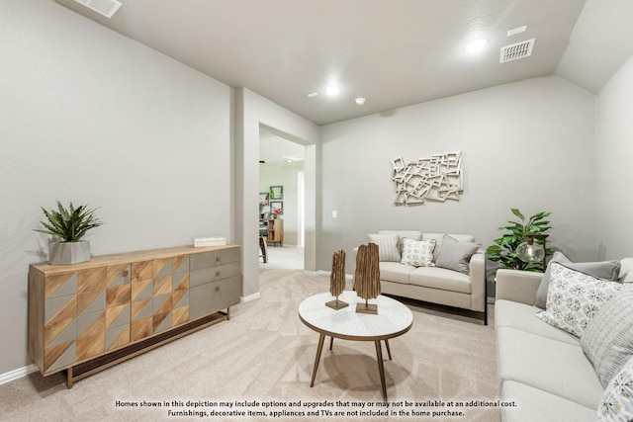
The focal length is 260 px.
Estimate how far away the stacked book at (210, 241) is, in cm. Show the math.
Edges: (192, 243), (226, 241)
Actual span ≈ 36.9 cm
Span in the image = √((226 − 192)² + (243 − 241)²) = 34 px
Distance = focal length × actual span ÷ span in the image = 260 × 36.9 ÷ 34 = 282.2 cm
